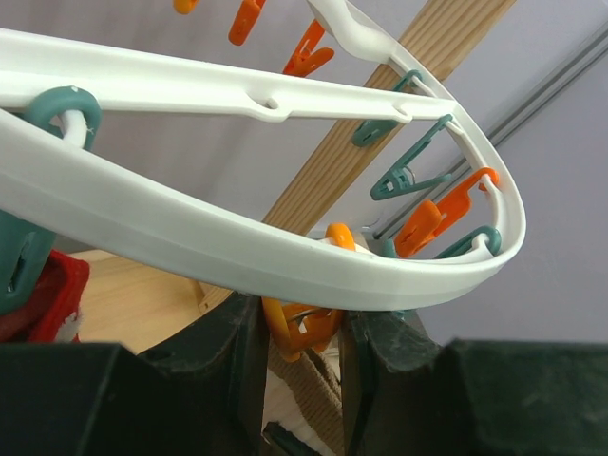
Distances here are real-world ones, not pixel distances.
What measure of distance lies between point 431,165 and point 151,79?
0.788m

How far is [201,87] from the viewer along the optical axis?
0.382 feet

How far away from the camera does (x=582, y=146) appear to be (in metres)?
0.668

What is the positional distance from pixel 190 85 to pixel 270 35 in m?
0.393

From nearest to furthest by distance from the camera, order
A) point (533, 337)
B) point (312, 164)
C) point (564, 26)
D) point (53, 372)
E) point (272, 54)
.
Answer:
point (53, 372) → point (312, 164) → point (272, 54) → point (564, 26) → point (533, 337)

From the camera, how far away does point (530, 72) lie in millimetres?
674

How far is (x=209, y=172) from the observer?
0.608 metres

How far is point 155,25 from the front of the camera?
40.6 cm

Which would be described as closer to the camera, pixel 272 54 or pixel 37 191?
pixel 37 191

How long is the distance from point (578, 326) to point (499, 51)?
45.3 centimetres

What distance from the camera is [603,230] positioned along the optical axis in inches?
25.08

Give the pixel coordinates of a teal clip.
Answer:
(1,256)

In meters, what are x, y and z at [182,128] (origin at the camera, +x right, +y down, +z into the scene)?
(-0.154, -0.127, 0.525)

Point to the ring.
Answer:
(191, 228)

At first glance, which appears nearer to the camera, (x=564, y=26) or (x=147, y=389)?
(x=147, y=389)

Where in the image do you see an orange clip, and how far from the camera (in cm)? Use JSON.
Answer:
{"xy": [305, 318], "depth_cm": 11.8}

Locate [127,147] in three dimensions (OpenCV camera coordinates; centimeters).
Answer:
(-22.2, -10.1, 51.9)

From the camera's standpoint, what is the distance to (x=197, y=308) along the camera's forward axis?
59.6 centimetres

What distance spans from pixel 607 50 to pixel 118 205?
0.825m

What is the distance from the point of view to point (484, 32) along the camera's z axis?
277 millimetres
